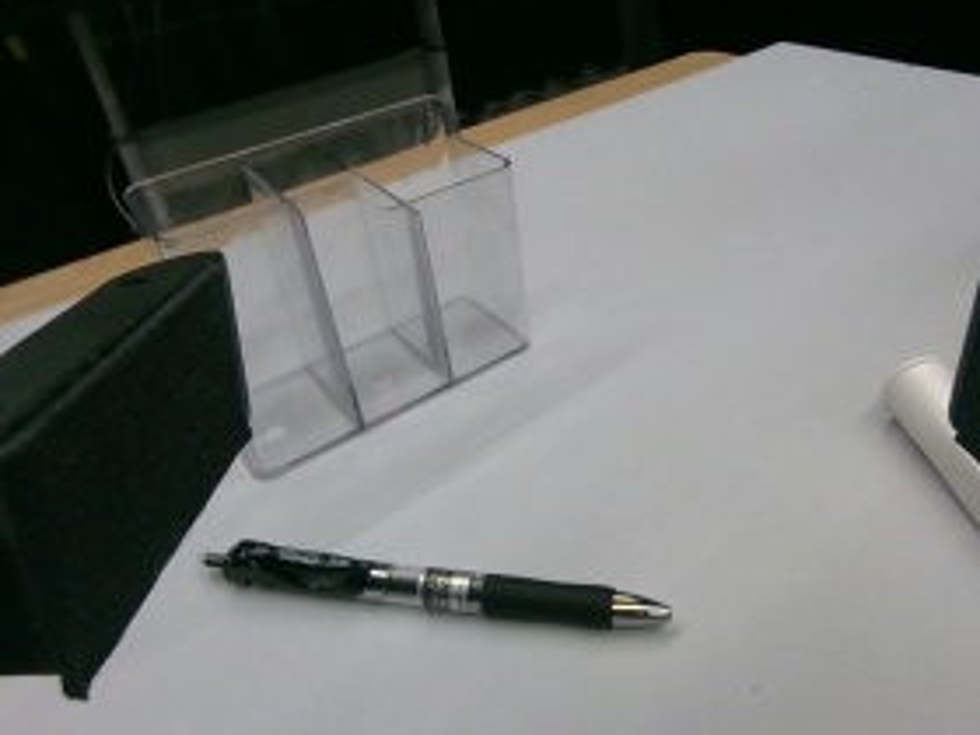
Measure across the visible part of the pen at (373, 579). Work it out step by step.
Actual size ≈ 14.9 cm
Edge pixels: (204, 557), (669, 618)
Apparent size = sqrt((669 - 204)^2 + (618 - 557)^2) = 469 px
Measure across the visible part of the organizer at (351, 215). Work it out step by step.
Actual size ≈ 11.5 cm
Edge pixels: (296, 135), (418, 398)
Apparent size = sqrt((418 - 296)^2 + (398 - 135)^2) = 290 px
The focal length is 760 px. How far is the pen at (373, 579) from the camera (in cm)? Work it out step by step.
Distance from the camera = focal length * actual size / apparent size = 760 * 14.9 / 469 = 24.1 cm
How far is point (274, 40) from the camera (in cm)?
203.3
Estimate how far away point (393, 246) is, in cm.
27.7
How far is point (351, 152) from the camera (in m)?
0.310
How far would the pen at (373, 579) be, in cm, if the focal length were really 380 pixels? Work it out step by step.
Distance from the camera = focal length * actual size / apparent size = 380 * 14.9 / 469 = 12.1 cm
